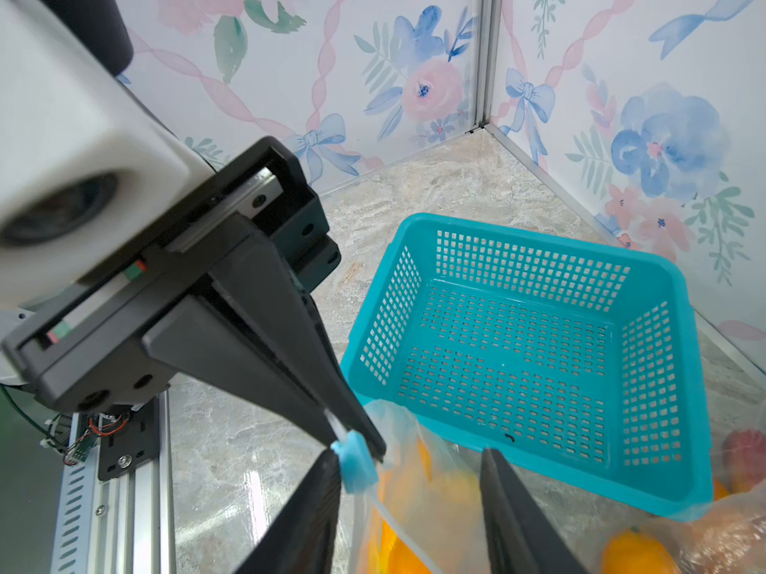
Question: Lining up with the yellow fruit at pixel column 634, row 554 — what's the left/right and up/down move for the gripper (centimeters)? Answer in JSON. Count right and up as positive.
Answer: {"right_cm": 18.9, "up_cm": -24.4}

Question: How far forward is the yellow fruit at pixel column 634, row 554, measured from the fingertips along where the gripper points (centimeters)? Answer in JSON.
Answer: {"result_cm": 9.8}

